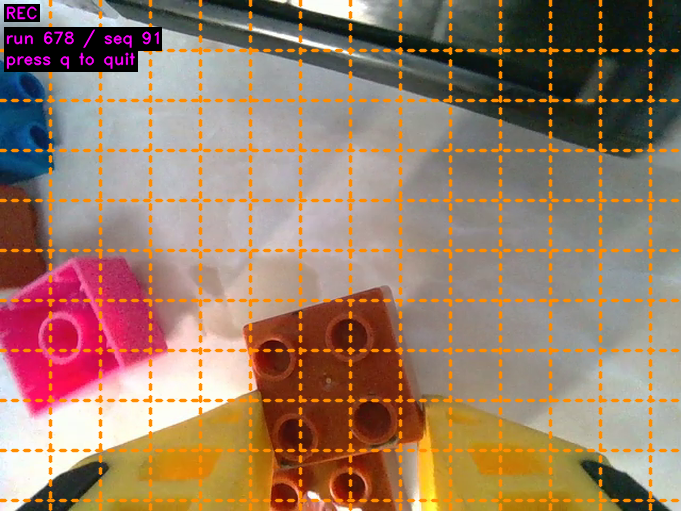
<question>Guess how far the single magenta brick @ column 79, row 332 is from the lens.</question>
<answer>10.7 cm.</answer>
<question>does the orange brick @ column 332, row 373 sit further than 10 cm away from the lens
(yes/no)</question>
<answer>No.</answer>
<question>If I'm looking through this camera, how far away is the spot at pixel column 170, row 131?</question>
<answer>12.6 cm.</answer>
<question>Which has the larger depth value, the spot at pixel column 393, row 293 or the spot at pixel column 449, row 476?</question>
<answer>The spot at pixel column 393, row 293.</answer>
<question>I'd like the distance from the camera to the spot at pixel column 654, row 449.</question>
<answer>10.3 cm.</answer>
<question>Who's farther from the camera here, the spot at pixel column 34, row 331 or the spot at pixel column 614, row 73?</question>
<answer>The spot at pixel column 34, row 331.</answer>
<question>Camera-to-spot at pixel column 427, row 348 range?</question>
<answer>11.3 cm.</answer>
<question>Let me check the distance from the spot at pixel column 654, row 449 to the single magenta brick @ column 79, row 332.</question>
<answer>14.8 cm.</answer>
